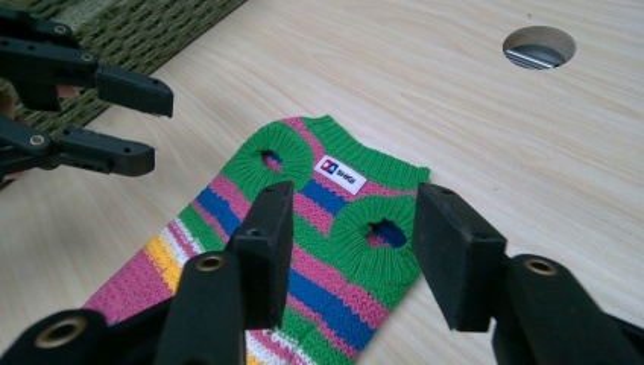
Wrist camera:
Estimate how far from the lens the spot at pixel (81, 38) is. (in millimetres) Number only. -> 301
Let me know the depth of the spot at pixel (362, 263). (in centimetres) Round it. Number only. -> 19
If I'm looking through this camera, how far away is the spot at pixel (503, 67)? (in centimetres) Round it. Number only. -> 25
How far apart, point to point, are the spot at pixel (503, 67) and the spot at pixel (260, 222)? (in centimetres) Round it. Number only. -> 26
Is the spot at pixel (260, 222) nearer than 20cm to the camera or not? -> yes
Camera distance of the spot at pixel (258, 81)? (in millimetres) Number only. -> 313
